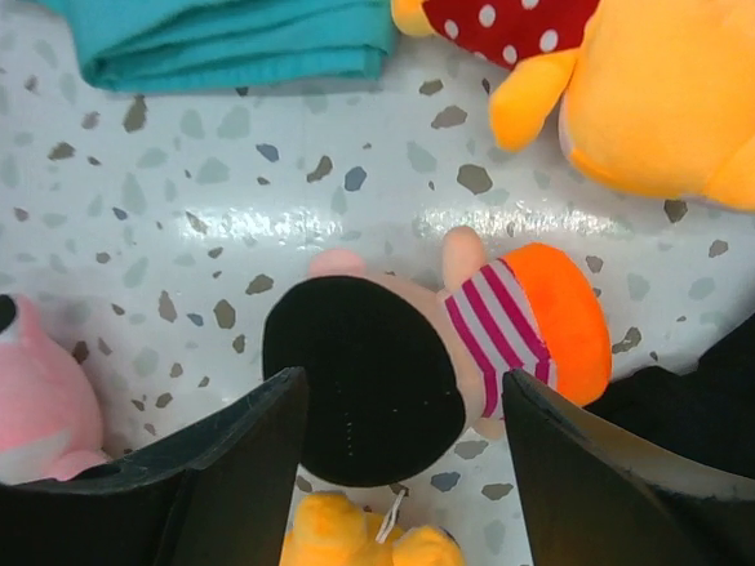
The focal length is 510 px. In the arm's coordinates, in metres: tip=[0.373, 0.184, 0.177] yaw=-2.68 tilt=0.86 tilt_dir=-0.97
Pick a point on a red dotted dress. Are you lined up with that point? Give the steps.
Red dotted dress: at (505, 32)
Where the gripper would land if lowered vertically: (433, 351)
Gap right in the picture ≈ 0.031 m
Gap up in the picture ≈ 0.146 m
Picture right, in the arm's axes = (cos(yaw), sin(yaw)) = (cos(-2.68), sin(-2.68)) = (-0.895, -0.445)
Picture up, in the arm's axes = (-sin(yaw), cos(yaw)) = (0.445, -0.895)
Move = gap right × picture right + gap up × picture up = 0.031 × (-0.895, -0.445) + 0.146 × (0.445, -0.895) = (0.037, -0.144) m
Target = tip + move = (0.373, 0.184) + (0.037, -0.144) = (0.410, 0.040) m
Distance to move = √(0.037² + (-0.144)²) = 0.149 m
Lined up (within 0.02 m)? 0.149 ≥ 0.02, so no
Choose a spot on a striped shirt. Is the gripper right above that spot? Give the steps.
Striped shirt: at (491, 312)
Where the gripper would land if lowered vertically: (433, 351)
Gap right in the picture ≈ 0.026 m
Gap up in the picture ≈ 0.018 m
Picture right, in the arm's axes = (cos(yaw), sin(yaw)) = (cos(-2.68), sin(-2.68)) = (-0.895, -0.445)
Picture up, in the arm's axes = (-sin(yaw), cos(yaw)) = (0.445, -0.895)
Move = gap right × picture right + gap up × picture up = 0.026 × (-0.895, -0.445) + 0.018 × (0.445, -0.895) = (-0.015, -0.028) m
Target = tip + move = (0.373, 0.184) + (-0.015, -0.028) = (0.358, 0.156) m
Distance to move = √((-0.015)² + (-0.028)²) = 0.032 m
Lined up (within 0.02 m)? 0.032 ≥ 0.02, so no
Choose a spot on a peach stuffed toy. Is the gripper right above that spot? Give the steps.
Peach stuffed toy: at (674, 87)
Where the gripper would land if lowered vertically: (433, 351)
Gap right in the picture ≈ 0.098 m
Gap up in the picture ≈ 0.110 m
Picture right, in the arm's axes = (cos(yaw), sin(yaw)) = (cos(-2.68), sin(-2.68)) = (-0.895, -0.445)
Picture up, in the arm's axes = (-sin(yaw), cos(yaw)) = (0.445, -0.895)
Move = gap right × picture right + gap up × picture up = 0.098 × (-0.895, -0.445) + 0.110 × (0.445, -0.895) = (-0.039, -0.142) m
Target = tip + move = (0.373, 0.184) + (-0.039, -0.142) = (0.334, 0.042) m
Distance to move = √((-0.039)² + (-0.142)²) = 0.147 m
Lined up (within 0.02 m)? 0.147 ≥ 0.02, so no
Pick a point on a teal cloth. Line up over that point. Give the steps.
Teal cloth: at (137, 45)
Where the gripper would land if lowered vertically: (433, 351)
Gap right in the picture ≈ -0.167 m
Gap up in the picture ≈ 0.163 m
Picture right, in the arm's axes = (cos(yaw), sin(yaw)) = (cos(-2.68), sin(-2.68)) = (-0.895, -0.445)
Picture up, in the arm's axes = (-sin(yaw), cos(yaw)) = (0.445, -0.895)
Move = gap right × picture right + gap up × picture up = -0.167 × (-0.895, -0.445) + 0.163 × (0.445, -0.895) = (0.222, -0.072) m
Target = tip + move = (0.373, 0.184) + (0.222, -0.072) = (0.595, 0.112) m
Distance to move = √(0.222² + (-0.072)²) = 0.233 m
Already lined up (within 0.02 m)? 0.233 ≥ 0.02, so no
